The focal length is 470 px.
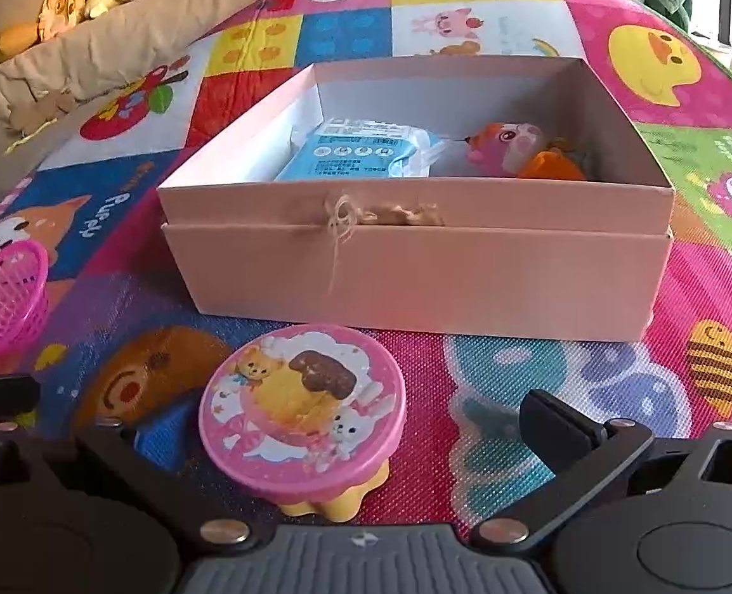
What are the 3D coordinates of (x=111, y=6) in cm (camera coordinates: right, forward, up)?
(-84.7, 118.2, 95.3)

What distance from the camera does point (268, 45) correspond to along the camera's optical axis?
45.0 centimetres

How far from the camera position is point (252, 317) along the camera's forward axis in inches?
8.20

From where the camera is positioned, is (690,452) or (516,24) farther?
(516,24)

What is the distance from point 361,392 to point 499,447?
0.208ft

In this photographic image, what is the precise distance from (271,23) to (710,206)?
473 millimetres

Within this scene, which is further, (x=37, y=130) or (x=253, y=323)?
(x=37, y=130)

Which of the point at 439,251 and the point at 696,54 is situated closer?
the point at 439,251

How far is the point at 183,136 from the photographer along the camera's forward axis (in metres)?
0.418

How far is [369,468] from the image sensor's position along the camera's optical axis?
99mm

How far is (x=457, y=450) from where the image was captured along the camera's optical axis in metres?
0.148

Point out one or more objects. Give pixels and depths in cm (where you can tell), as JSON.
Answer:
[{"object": "net scoop", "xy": [3, 296]}, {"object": "blue wipes packet", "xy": [358, 150], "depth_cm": 23.2}, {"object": "pink-and-orange toy", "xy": [523, 147]}, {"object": "open pink box", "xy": [422, 271], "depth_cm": 16.8}]

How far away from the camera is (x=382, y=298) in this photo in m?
0.182

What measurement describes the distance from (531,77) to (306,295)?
22.0cm

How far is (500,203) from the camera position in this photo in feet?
0.475

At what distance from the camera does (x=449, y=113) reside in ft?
1.028

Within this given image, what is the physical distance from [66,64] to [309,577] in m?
1.850

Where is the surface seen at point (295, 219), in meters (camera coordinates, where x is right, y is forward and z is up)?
(-0.025, 0.167, 0.028)
